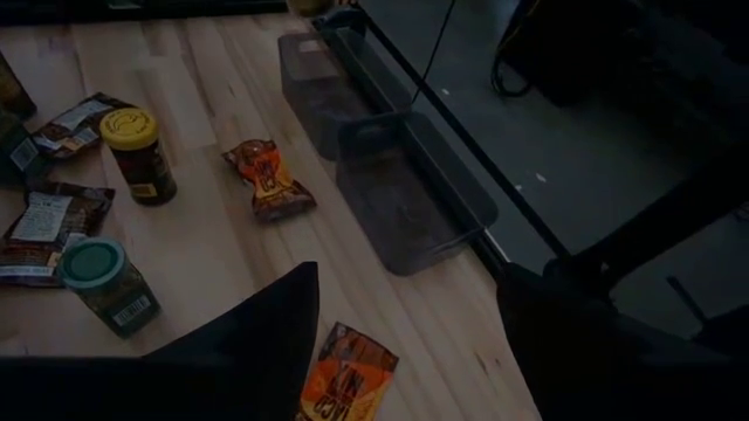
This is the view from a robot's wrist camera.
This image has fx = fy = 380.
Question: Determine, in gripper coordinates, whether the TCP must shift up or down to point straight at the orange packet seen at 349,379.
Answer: down

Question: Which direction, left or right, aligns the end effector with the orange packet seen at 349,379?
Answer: left

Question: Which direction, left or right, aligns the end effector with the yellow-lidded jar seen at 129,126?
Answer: left

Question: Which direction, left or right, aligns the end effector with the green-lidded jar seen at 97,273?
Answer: left

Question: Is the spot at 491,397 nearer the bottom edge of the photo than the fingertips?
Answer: yes

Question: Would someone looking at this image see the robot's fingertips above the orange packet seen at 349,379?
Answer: yes

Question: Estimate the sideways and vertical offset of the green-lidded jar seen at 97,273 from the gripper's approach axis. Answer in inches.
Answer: 8.7 left and 3.4 down

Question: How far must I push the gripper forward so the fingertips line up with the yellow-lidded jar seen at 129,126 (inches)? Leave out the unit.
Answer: 10.9

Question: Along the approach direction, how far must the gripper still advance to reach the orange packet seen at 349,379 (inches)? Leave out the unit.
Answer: 7.7

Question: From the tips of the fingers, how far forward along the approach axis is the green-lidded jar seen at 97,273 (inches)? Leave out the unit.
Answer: 6.0

